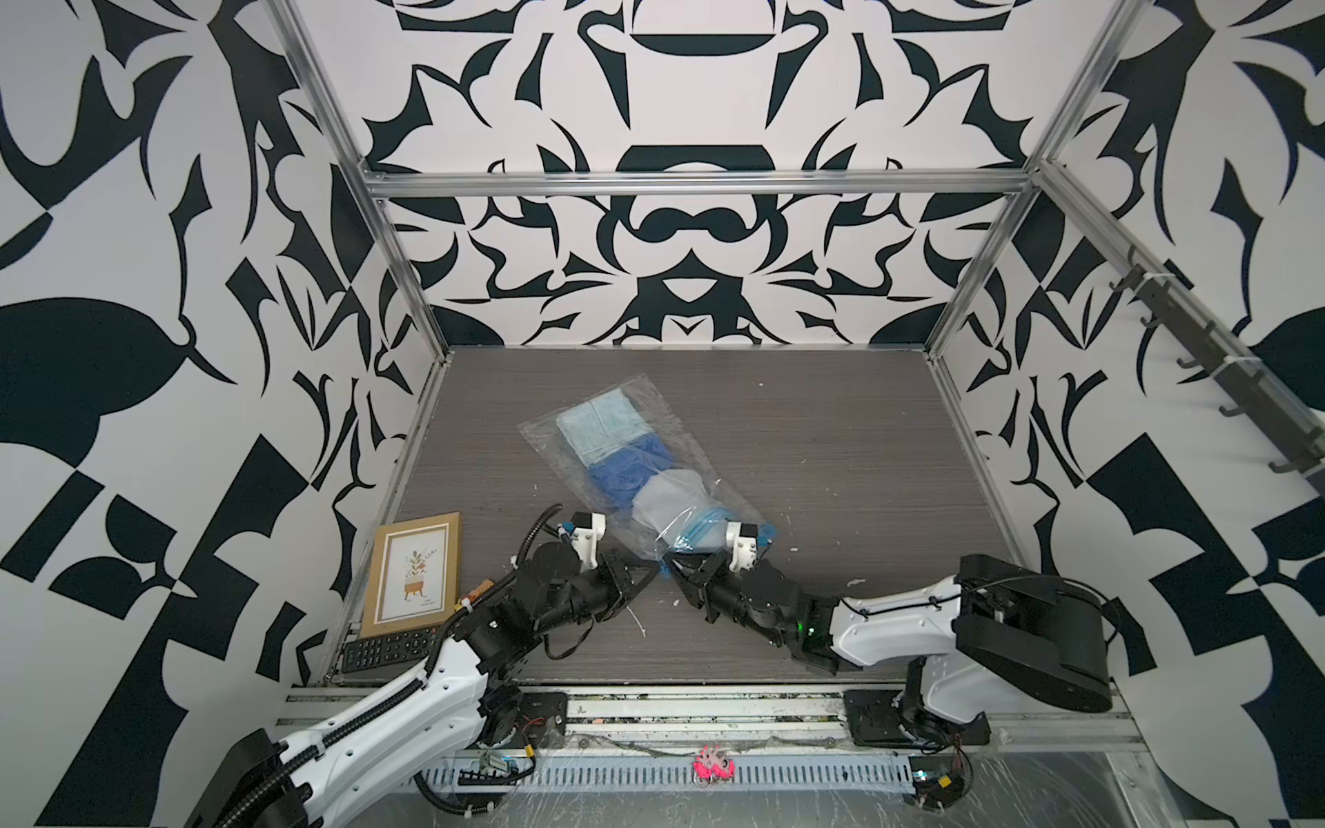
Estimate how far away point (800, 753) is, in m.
0.73
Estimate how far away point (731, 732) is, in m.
0.75
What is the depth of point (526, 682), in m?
0.81
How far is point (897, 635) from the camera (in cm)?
53.4
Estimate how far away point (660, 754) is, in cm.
73.2
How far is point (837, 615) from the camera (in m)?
0.63
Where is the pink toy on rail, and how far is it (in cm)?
(709, 763), 71.2 cm
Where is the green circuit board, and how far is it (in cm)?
(938, 781), 71.6 cm
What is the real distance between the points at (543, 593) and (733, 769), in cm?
39.1
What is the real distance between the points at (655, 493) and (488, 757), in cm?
44.0
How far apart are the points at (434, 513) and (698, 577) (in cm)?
52.6
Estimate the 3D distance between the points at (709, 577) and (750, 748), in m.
0.26
